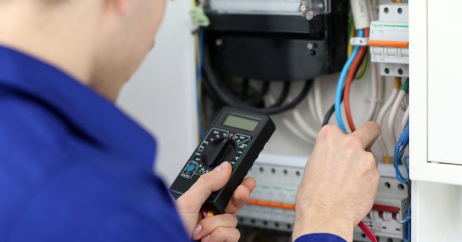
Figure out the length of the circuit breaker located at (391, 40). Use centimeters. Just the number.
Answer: 8
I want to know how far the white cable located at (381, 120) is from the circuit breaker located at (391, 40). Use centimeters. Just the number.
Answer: 13
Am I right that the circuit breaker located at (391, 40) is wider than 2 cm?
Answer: yep
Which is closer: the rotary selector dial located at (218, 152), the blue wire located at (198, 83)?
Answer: rotary selector dial
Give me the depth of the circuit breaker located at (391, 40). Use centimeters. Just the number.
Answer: 115
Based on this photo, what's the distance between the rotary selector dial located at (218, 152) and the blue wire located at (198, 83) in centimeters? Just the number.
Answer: 24
